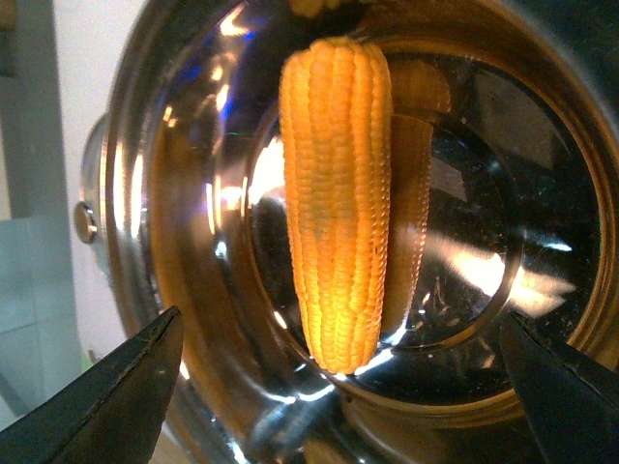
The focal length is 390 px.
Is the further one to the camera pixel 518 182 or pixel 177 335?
pixel 518 182

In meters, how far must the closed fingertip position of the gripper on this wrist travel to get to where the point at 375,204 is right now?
0.067

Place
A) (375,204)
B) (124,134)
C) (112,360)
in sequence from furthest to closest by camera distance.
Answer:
(124,134)
(375,204)
(112,360)

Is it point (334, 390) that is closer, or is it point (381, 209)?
point (381, 209)

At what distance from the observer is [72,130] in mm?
500

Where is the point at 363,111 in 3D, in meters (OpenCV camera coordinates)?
(0.020, -0.046, 0.141)

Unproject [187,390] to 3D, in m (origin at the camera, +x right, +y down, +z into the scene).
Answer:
(-0.066, 0.083, 0.207)

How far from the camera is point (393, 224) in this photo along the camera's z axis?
16.9 cm

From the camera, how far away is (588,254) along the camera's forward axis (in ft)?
0.484

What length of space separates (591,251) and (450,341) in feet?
0.251

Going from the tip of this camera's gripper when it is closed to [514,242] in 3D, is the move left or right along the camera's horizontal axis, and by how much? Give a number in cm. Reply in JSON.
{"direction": "right", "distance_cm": 8.1}

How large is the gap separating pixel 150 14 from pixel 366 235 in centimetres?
12.3

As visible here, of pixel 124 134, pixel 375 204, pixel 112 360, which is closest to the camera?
pixel 112 360

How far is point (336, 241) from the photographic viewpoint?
0.158 meters

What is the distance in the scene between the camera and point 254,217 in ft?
0.824

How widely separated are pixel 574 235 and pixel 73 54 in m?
0.553

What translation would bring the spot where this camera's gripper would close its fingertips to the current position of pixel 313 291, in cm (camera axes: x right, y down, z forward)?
(-0.6, 0.2, 7.0)

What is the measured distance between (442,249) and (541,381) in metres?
0.104

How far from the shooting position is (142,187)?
20.7cm

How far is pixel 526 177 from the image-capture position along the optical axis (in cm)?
15.7

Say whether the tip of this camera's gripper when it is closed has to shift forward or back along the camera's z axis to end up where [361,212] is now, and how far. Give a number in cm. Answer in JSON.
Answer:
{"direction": "forward", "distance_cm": 5.3}

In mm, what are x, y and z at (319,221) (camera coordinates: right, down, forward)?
(4, -6, 157)

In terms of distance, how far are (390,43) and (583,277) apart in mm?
126

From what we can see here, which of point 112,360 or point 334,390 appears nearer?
point 112,360

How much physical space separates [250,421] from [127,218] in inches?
5.22

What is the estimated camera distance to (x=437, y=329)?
0.197 metres

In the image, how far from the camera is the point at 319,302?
0.171 m
